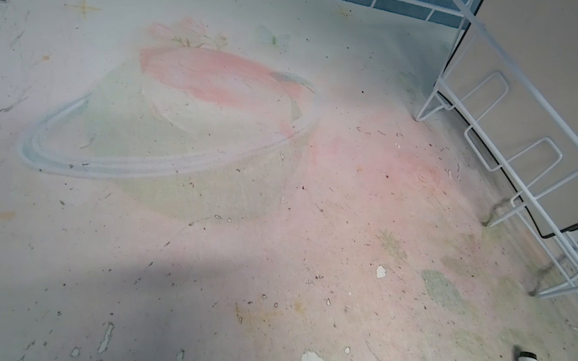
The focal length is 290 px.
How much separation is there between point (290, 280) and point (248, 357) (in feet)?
0.199

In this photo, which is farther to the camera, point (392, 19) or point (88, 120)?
point (392, 19)

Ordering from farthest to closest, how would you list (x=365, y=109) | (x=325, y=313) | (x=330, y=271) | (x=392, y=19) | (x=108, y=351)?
(x=392, y=19)
(x=365, y=109)
(x=330, y=271)
(x=325, y=313)
(x=108, y=351)

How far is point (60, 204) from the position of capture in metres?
0.203

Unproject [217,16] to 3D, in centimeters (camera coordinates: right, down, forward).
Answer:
(-8.3, -17.6, 37.1)

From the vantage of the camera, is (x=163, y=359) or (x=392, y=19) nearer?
(x=163, y=359)

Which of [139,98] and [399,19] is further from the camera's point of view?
[399,19]

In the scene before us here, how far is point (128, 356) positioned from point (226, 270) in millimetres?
78

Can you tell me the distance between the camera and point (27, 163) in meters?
0.212

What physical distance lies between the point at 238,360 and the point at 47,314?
0.389ft

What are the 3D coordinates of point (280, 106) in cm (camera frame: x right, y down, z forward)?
(-0.9, -7.0, 32.1)

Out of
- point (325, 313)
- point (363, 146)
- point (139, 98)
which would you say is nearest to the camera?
point (325, 313)

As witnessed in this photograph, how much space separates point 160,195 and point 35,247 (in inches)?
3.22

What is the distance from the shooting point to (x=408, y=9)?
1.837ft

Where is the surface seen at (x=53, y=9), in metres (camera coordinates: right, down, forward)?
(-0.219, -0.147, 0.299)

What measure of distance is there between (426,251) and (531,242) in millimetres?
159

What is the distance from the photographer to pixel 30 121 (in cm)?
23.1

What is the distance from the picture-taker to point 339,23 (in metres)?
0.449

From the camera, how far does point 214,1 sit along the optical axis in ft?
1.260

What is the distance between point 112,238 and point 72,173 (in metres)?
0.058

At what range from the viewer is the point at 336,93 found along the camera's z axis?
364 millimetres

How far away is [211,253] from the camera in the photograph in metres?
0.214

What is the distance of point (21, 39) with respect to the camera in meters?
0.270
